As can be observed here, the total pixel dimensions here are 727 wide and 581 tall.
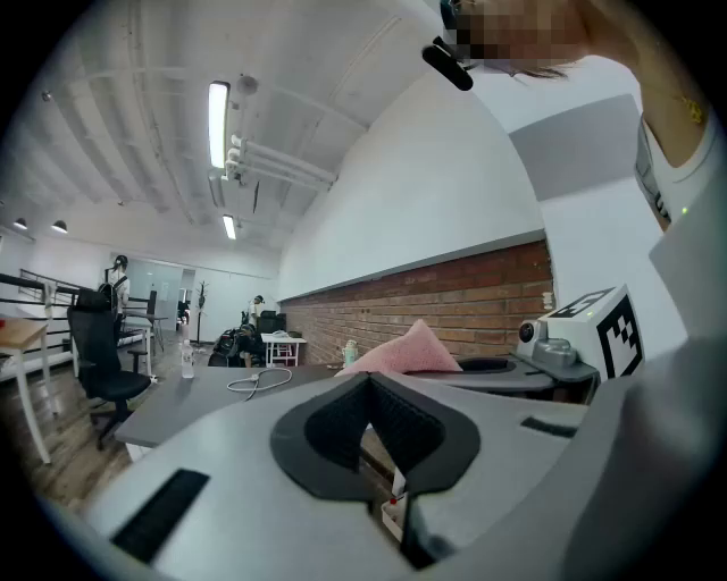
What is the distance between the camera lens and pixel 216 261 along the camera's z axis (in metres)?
4.12

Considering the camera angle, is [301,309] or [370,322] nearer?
[370,322]

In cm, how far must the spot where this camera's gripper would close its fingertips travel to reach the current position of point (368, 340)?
118.5

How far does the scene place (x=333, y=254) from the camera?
5.432 feet

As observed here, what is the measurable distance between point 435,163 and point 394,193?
0.32 metres

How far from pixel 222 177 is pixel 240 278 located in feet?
11.55

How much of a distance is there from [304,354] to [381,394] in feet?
8.88

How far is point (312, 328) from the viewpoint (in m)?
2.29

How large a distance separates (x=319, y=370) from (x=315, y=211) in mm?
2378

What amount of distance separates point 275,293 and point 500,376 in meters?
5.72

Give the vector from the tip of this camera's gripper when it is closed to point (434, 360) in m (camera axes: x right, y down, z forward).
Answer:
(0.043, 0.000, 0.005)

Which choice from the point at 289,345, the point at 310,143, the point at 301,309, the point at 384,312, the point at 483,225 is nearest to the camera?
the point at 483,225

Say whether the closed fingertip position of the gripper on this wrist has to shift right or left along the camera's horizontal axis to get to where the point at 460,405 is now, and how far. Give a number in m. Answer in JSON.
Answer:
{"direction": "right", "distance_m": 0.033}

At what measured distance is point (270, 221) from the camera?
3.68m

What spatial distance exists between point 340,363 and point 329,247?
1.14 metres

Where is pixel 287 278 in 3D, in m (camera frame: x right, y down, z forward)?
(-1.688, -0.205, 3.595)

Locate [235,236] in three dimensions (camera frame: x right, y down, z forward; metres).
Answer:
(-3.422, -1.367, 3.836)

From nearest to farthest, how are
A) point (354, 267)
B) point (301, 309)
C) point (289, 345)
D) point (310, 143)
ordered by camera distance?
point (354, 267) → point (310, 143) → point (289, 345) → point (301, 309)

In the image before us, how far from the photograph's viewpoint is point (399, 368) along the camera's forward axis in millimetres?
117

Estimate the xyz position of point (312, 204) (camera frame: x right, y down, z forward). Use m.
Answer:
(-0.917, -1.482, 2.811)

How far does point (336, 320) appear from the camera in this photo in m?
1.71

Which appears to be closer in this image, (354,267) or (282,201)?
(354,267)

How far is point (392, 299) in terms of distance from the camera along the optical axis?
1.10 metres

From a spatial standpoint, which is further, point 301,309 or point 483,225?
point 301,309

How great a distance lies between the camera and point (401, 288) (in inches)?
41.26

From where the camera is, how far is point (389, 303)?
112.4cm

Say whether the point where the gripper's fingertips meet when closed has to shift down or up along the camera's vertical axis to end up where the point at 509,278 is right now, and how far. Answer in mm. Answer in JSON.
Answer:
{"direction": "up", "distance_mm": 90}
